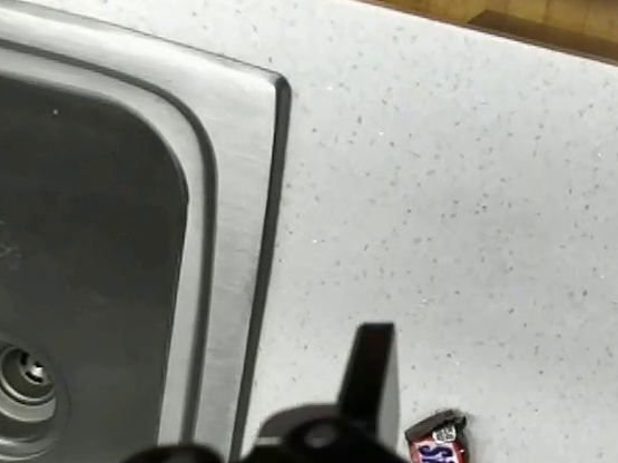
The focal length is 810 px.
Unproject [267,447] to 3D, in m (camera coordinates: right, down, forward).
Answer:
(-0.006, 0.031, 0.120)

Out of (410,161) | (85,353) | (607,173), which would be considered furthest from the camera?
(85,353)

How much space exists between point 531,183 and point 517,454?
15.9 cm

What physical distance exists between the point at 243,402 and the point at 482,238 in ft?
0.56

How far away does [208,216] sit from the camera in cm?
45.1

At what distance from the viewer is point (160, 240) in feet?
1.99

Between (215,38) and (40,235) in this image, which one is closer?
(215,38)

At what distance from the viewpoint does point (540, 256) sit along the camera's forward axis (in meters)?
0.41

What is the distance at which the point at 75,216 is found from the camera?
0.62 meters

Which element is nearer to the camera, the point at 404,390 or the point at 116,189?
the point at 404,390

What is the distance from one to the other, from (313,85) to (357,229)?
7.7cm

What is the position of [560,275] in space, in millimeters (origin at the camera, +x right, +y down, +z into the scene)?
(130, 23, 408)

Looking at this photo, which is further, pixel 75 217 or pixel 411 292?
pixel 75 217

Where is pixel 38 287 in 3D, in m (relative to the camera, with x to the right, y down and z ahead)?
(-0.195, 0.042, 0.647)

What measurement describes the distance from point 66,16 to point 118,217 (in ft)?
0.65

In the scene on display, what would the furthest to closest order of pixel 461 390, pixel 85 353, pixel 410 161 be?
pixel 85 353 > pixel 461 390 > pixel 410 161

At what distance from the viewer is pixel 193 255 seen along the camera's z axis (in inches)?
18.16

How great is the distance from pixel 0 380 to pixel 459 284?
44.4cm

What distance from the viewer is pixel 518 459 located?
0.45 metres

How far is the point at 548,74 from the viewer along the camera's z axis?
1.252ft

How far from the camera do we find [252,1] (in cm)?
41.2

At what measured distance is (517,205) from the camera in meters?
0.40

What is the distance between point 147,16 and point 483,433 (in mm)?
282
